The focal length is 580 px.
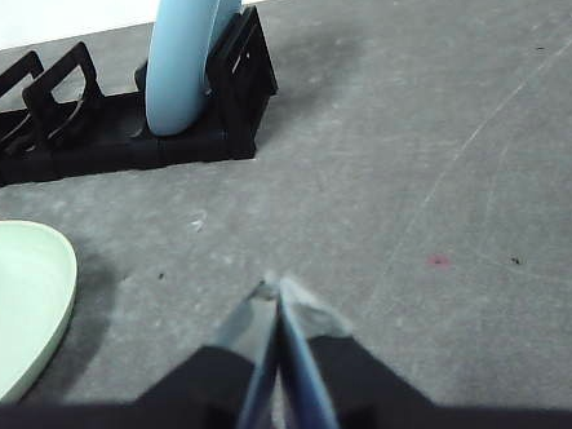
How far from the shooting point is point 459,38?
51.4 cm

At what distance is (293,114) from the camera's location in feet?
1.556

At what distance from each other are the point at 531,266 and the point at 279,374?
0.200m

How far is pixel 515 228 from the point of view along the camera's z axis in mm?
307

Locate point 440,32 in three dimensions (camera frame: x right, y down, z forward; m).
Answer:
(0.143, -0.168, 0.531)

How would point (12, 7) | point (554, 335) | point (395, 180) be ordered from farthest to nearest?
point (12, 7), point (395, 180), point (554, 335)

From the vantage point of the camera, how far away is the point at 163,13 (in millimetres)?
348

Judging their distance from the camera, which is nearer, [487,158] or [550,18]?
[487,158]

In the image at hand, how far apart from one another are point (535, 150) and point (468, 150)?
3.9 centimetres

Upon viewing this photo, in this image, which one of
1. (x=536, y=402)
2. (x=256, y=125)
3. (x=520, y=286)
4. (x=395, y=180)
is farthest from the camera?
(x=256, y=125)

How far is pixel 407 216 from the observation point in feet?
1.102

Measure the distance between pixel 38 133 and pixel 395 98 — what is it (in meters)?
0.287

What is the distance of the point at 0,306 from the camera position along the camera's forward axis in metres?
0.355

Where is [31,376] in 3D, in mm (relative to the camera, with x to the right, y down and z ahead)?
(-124, 79, 290)

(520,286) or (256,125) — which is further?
(256,125)

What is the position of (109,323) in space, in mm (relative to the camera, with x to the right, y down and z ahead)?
(-97, 60, 325)

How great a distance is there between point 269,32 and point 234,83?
0.837ft

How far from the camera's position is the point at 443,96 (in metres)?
0.436

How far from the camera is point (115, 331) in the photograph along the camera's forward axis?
319 millimetres

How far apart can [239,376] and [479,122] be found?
0.348 meters

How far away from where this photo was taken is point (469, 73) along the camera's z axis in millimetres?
456

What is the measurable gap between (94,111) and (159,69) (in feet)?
0.636
